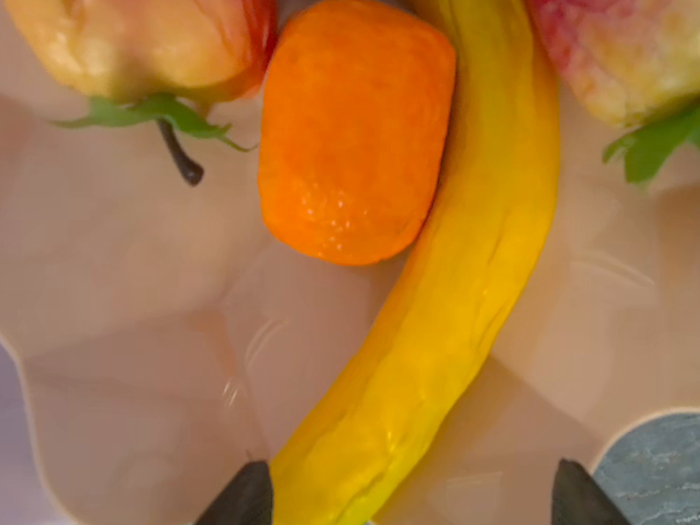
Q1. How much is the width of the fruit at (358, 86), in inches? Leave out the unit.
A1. 1.5

